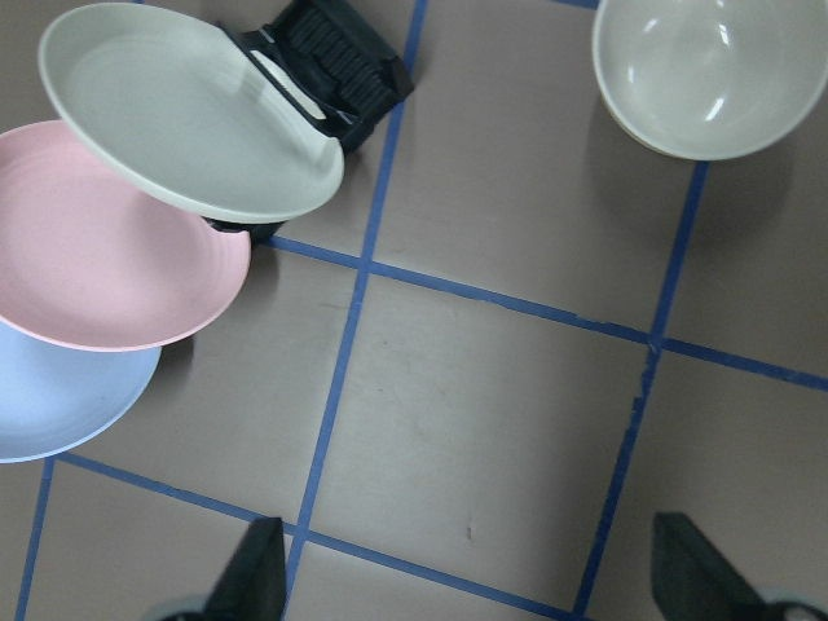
The up/down move of the end effector in its own frame that lines it up with the plate at 153,87 is 7.2 inches up.
Measured along the approach axis, the fingertips are short of the plate at 153,87 by 10.8 inches.
The plate at 153,87 is positioned to the gripper's left.
